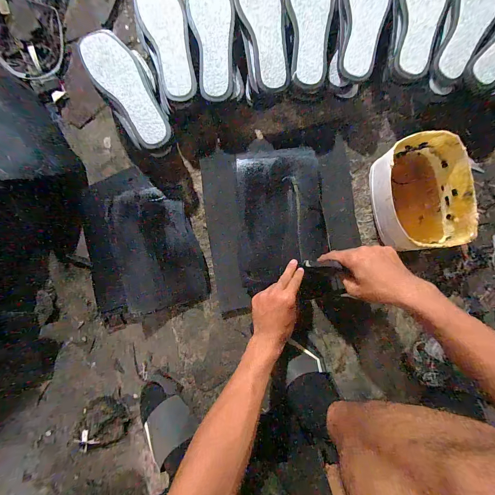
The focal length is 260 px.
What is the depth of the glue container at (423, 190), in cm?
49.1
